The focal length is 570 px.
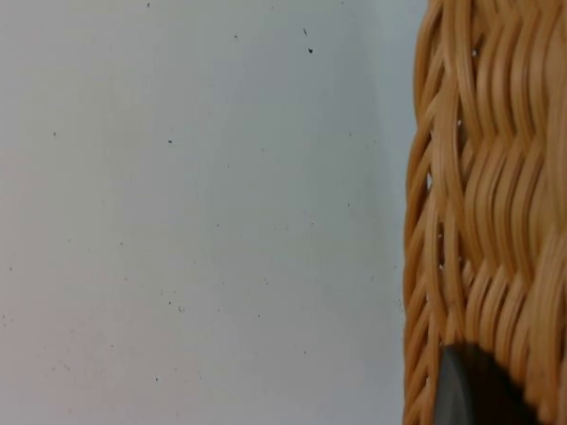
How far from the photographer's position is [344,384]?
0.313 meters

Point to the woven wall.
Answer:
[495,200]

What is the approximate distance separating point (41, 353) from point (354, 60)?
216 millimetres

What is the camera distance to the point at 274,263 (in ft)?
0.975

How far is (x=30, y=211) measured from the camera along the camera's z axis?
0.253 metres

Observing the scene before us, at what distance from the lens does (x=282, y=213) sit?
29.9 cm

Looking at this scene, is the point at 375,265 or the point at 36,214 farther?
the point at 375,265

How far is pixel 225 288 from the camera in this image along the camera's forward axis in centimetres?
28.8

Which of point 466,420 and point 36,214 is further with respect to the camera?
point 36,214

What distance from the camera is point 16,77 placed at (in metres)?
0.253

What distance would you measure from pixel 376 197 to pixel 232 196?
0.086m

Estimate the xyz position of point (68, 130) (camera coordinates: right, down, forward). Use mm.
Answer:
(-96, -36, 261)

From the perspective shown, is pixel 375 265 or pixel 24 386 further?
pixel 375 265

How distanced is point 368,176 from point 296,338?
0.320 feet

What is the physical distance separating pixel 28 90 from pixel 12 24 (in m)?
0.029

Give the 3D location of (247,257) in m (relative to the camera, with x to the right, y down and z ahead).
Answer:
(-0.018, 0.023, 0.292)

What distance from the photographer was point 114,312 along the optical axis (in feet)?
0.875

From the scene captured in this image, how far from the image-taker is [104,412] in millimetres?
264
